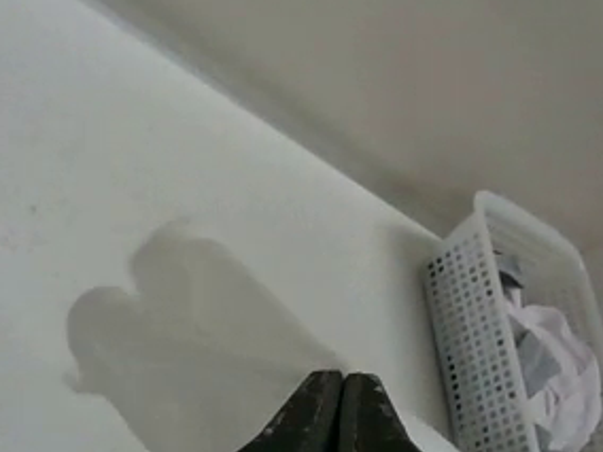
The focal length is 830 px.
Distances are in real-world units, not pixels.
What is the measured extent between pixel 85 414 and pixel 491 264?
1.426 ft

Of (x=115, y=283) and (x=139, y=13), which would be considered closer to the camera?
(x=115, y=283)

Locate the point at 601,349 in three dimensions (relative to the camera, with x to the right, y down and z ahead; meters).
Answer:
(0.352, 0.144, 0.937)

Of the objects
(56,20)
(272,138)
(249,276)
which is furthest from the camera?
(272,138)

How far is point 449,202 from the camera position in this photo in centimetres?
94.5

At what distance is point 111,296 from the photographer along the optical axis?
1.825 ft

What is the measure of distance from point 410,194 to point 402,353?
0.653ft

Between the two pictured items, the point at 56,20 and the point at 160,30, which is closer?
the point at 56,20

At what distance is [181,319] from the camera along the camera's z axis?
0.59m

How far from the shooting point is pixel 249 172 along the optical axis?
2.381 ft

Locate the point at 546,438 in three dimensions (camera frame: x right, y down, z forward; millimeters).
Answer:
(223, 192, 723)

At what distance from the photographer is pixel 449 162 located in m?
0.88

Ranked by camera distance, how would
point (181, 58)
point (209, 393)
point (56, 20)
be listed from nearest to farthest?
point (209, 393), point (56, 20), point (181, 58)

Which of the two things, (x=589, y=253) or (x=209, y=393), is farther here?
(x=589, y=253)

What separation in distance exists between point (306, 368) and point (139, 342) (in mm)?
170

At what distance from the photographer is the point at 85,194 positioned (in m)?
0.58

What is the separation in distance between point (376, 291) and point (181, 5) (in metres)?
0.32

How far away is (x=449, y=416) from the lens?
0.81 m

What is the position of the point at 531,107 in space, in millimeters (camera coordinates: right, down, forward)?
(227, -116, 812)

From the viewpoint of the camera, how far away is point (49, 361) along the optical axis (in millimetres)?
500

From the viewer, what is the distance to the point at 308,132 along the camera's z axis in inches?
32.19

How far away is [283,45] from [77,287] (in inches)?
12.11

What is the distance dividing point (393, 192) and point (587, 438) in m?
0.34
